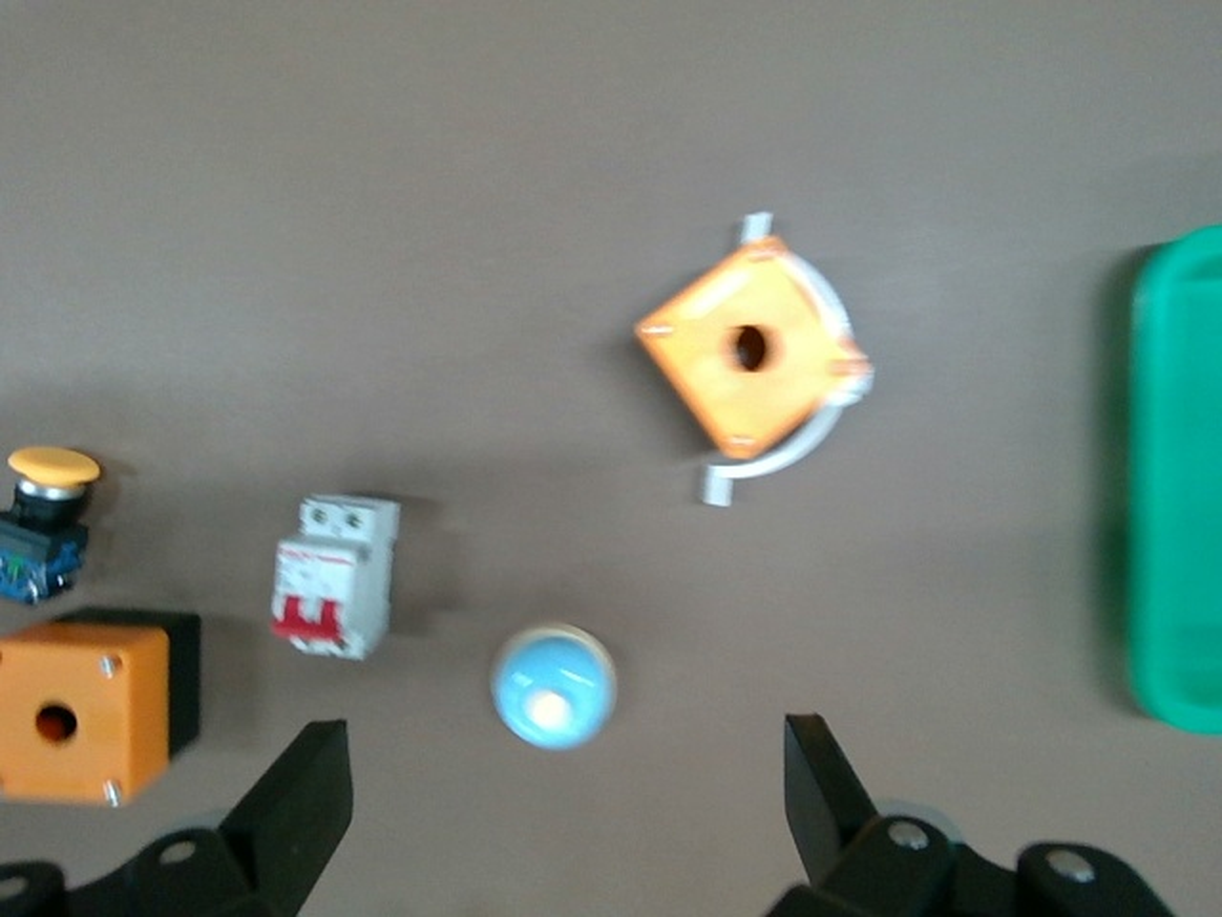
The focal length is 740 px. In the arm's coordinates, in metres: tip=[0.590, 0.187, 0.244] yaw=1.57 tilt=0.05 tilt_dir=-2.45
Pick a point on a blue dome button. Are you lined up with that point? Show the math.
Blue dome button: pixel (554, 688)
Spot straight below the gripper: (606, 535)
Error right in the image ≈ -0.027 m
Error up in the image ≈ -0.072 m
Image right, in the arm's axes = (cos(yaw), sin(yaw)) = (cos(1.57), sin(1.57)) = (0.001, 1.000)
Image up, in the arm's axes = (-sin(yaw), cos(yaw)) = (-1.000, 0.001)
Move = error right × image right + error up × image up = -0.027 × (0.001, 1.000) + (-0.072) × (-1.000, 0.001) = (0.072, -0.027) m
New position = tip + move = (0.590, 0.187) + (0.072, -0.027) = (0.662, 0.160) m
Length of the move = √(0.072² + (-0.027)²) = 0.077 m
Lined up (within 0.02 m)? 0.077 ≥ 0.02, so no
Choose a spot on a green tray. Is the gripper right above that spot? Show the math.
Green tray: pixel (1169, 480)
Spot straight below the gripper: (606, 535)
Error right in the image ≈ 0.310 m
Error up in the image ≈ 0.026 m
Image right, in the arm's axes = (cos(yaw), sin(yaw)) = (cos(1.57), sin(1.57)) = (0.001, 1.000)
Image up, in the arm's axes = (-sin(yaw), cos(yaw)) = (-1.000, 0.001)
Move = error right × image right + error up × image up = 0.310 × (0.001, 1.000) + 0.026 × (-1.000, 0.001) = (-0.026, 0.310) m
New position = tip + move = (0.590, 0.187) + (-0.026, 0.310) = (0.564, 0.497) m
Length of the move = √((-0.026)² + 0.310²) = 0.311 m
Lined up (within 0.02 m)? 0.311 ≥ 0.02, so no
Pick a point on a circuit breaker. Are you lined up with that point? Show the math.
Circuit breaker: pixel (338, 574)
Spot straight below the gripper: (606, 535)
Error right in the image ≈ -0.125 m
Error up in the image ≈ -0.006 m
Image right, in the arm's axes = (cos(yaw), sin(yaw)) = (cos(1.57), sin(1.57)) = (0.001, 1.000)
Image up, in the arm's axes = (-sin(yaw), cos(yaw)) = (-1.000, 0.001)
Move = error right × image right + error up × image up = -0.125 × (0.001, 1.000) + (-0.006) × (-1.000, 0.001) = (0.006, -0.125) m
New position = tip + move = (0.590, 0.187) + (0.006, -0.125) = (0.596, 0.062) m
Length of the move = √(0.006² + (-0.125)²) = 0.125 m
Lined up (within 0.02 m)? 0.125 ≥ 0.02, so no
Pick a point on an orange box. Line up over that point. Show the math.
Orange box: pixel (749, 350)
Spot straight below the gripper: (606, 535)
Error right in the image ≈ 0.070 m
Error up in the image ≈ 0.096 m
Image right, in the arm's axes = (cos(yaw), sin(yaw)) = (cos(1.57), sin(1.57)) = (0.001, 1.000)
Image up, in the arm's axes = (-sin(yaw), cos(yaw)) = (-1.000, 0.001)
Move = error right × image right + error up × image up = 0.070 × (0.001, 1.000) + 0.096 × (-1.000, 0.001) = (-0.096, 0.070) m
New position = tip + move = (0.590, 0.187) + (-0.096, 0.070) = (0.494, 0.257) m
Length of the move = √((-0.096)² + 0.070²) = 0.119 m
Lined up to begin with (within 0.02 m)? 0.119 ≥ 0.02, so no
